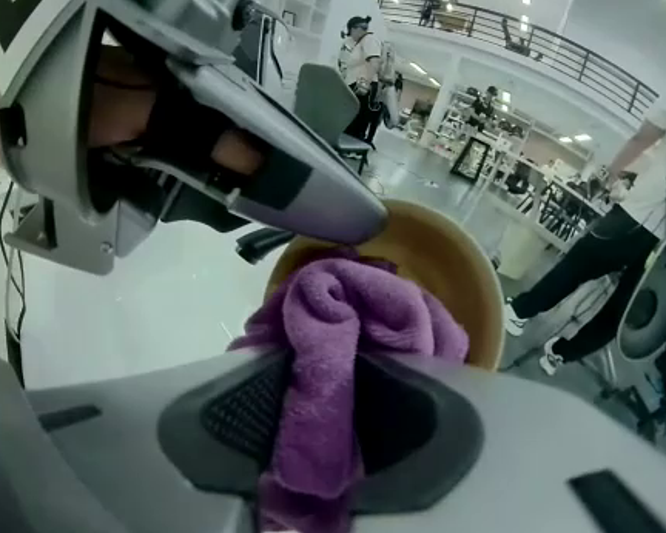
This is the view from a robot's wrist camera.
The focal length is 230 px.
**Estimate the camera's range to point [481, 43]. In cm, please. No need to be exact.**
265

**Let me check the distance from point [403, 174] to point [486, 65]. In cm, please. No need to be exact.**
348

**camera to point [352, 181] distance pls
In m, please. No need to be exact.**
0.08

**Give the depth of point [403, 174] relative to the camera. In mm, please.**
2294

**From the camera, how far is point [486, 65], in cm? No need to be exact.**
289

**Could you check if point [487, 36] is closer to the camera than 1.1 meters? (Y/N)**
N

